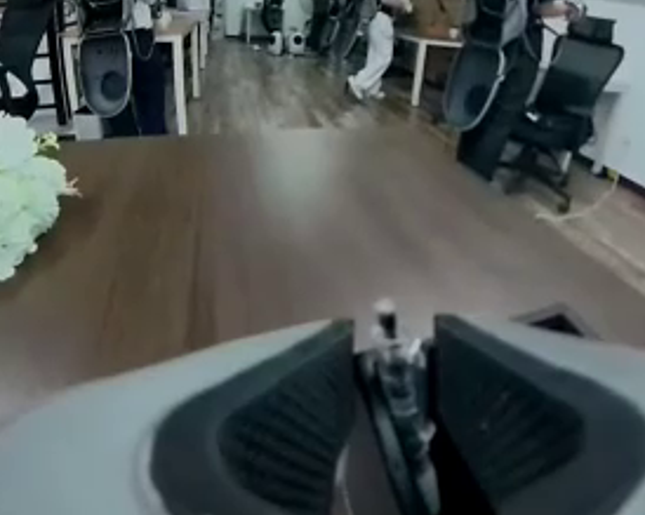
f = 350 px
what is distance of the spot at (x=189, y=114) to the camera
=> It's 2700mm away.
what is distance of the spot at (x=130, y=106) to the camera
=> It's 1869mm away.
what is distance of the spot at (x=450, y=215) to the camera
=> It's 426mm away.
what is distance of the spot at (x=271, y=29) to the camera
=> It's 4781mm away.
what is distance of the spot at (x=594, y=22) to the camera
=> It's 1379mm away.
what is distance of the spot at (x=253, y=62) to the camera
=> It's 4473mm away.
